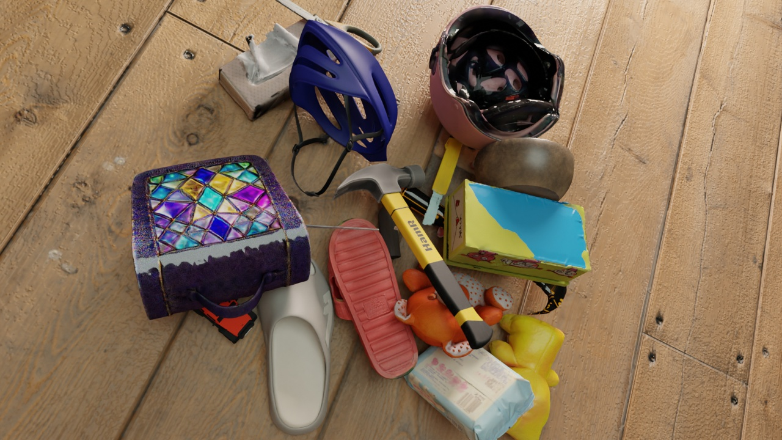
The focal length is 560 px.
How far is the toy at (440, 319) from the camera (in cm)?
84.3
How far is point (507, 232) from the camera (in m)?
0.847
